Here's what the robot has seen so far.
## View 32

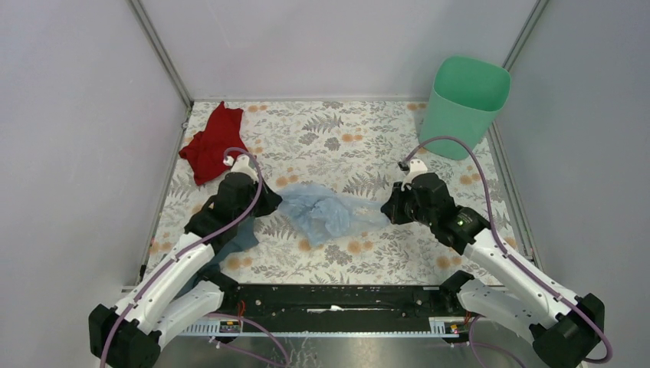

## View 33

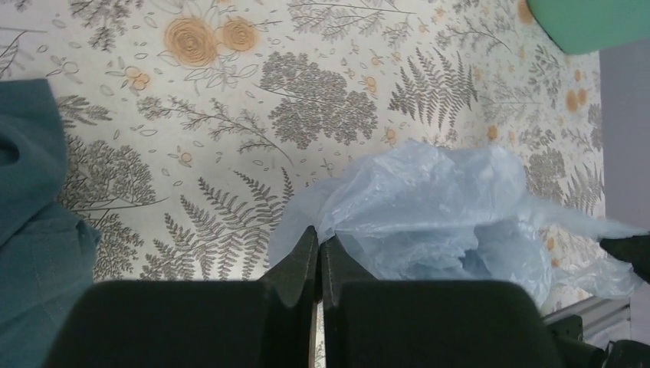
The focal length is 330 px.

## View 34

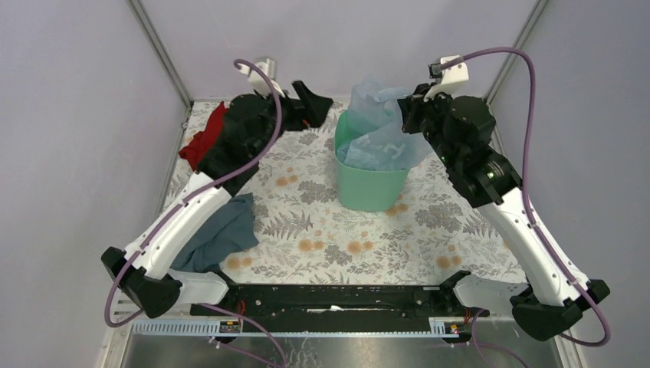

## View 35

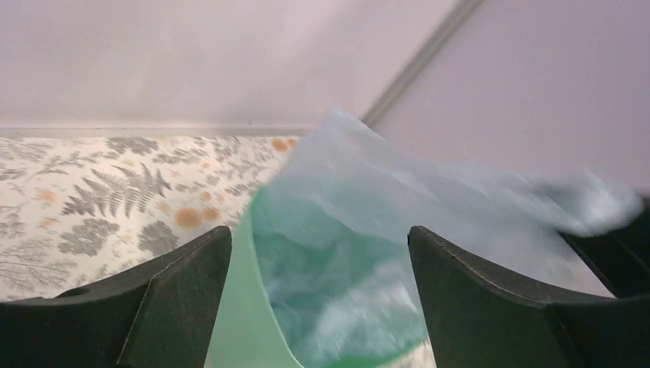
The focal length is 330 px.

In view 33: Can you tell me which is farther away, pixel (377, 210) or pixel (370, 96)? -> pixel (370, 96)
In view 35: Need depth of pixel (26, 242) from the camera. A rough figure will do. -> 427 millimetres
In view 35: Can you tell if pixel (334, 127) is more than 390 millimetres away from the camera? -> no
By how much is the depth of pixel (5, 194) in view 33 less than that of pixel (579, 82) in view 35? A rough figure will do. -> 429 millimetres
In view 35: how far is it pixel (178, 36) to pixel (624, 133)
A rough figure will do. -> 754 millimetres
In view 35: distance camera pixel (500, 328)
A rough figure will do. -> 73 millimetres
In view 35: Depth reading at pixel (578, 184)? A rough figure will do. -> 217 millimetres
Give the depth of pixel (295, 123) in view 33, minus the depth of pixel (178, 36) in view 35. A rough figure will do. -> -190 millimetres
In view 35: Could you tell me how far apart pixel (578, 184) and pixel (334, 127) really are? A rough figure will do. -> 190 millimetres
